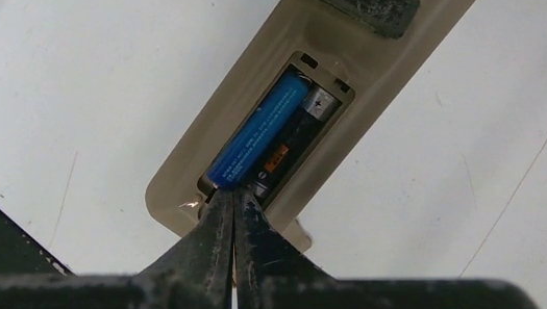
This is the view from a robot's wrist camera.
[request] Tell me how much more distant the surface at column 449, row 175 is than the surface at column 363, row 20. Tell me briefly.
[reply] Approximately 16.1cm.
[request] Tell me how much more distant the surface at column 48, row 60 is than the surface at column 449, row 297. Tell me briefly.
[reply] Approximately 29.7cm.
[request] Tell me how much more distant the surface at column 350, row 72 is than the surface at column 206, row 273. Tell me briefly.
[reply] Approximately 6.0cm.
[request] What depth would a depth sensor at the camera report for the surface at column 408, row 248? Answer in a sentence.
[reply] Its depth is about 28.9cm.
